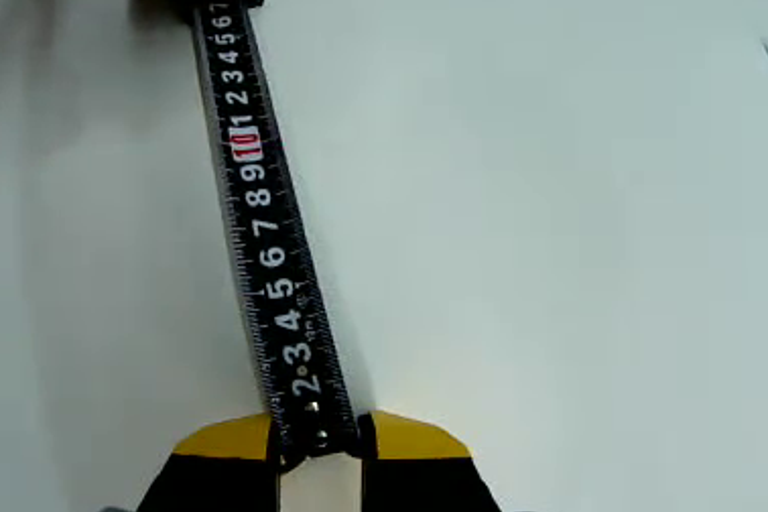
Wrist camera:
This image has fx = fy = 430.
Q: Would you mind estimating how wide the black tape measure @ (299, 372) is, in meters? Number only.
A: 0.021
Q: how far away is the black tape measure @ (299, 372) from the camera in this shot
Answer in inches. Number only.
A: 4.2
